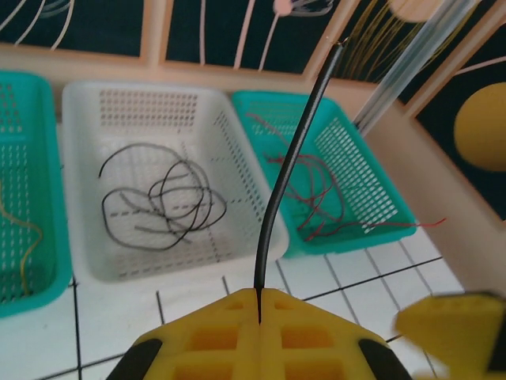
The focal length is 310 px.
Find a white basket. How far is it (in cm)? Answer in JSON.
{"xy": [107, 116], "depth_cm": 52.8}
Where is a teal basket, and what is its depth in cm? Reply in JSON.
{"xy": [30, 172], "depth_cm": 46.8}
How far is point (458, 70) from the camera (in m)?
0.683
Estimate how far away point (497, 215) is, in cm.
64.0
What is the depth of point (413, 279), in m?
0.608
